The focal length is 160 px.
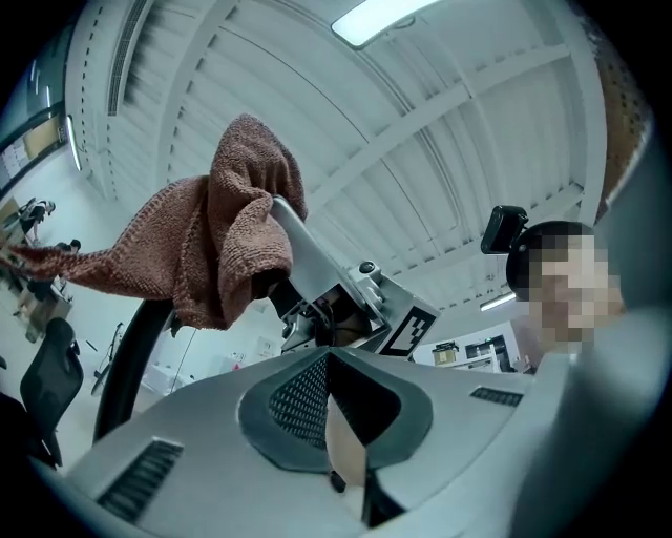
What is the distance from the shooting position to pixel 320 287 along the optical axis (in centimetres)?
11.8

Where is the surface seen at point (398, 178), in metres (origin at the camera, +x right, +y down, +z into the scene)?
(0.545, -0.733, 1.180)

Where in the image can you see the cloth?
(227, 247)

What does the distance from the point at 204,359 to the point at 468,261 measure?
452.9cm

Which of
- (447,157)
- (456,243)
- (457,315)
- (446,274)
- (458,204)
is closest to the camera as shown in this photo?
(447,157)

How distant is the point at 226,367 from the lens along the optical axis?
2.033m

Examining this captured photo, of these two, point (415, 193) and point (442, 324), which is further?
point (442, 324)

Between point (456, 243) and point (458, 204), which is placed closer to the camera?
point (458, 204)

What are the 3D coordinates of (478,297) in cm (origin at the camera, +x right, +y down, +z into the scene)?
(270.4, 61.1, 232.7)

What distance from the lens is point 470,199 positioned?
1.156 metres

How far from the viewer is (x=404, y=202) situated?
1334 mm

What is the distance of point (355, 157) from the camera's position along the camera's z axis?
1054 millimetres

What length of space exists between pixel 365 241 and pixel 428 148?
3.569ft

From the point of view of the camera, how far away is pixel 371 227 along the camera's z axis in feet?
5.280

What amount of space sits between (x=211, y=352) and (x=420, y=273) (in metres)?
3.786

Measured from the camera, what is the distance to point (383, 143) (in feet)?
3.024

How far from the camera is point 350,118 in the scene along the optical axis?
88.9 centimetres

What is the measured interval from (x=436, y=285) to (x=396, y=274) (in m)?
0.747
